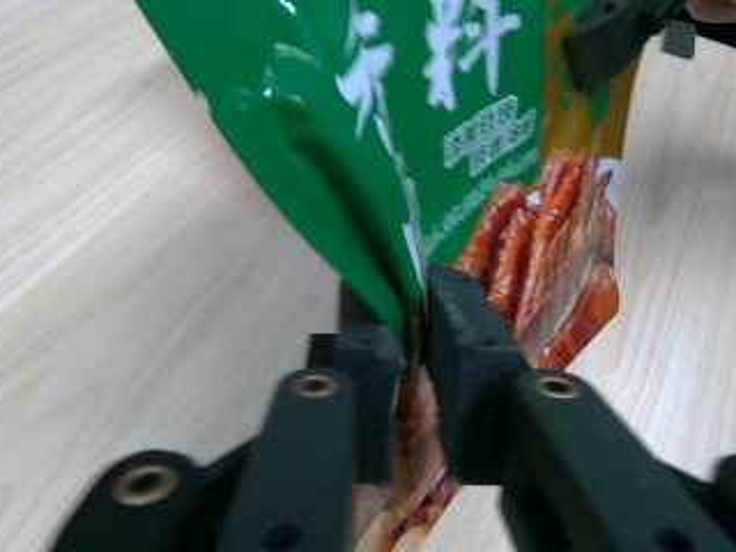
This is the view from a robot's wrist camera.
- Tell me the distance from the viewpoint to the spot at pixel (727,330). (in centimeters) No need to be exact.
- roughly 22cm
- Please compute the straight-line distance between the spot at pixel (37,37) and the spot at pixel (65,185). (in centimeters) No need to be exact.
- roughly 12cm
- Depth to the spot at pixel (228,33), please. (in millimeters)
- roughly 64mm
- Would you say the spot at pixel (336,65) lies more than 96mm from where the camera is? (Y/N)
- N
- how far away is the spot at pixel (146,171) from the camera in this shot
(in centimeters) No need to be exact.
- roughly 24cm
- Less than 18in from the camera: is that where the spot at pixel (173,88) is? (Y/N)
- Y
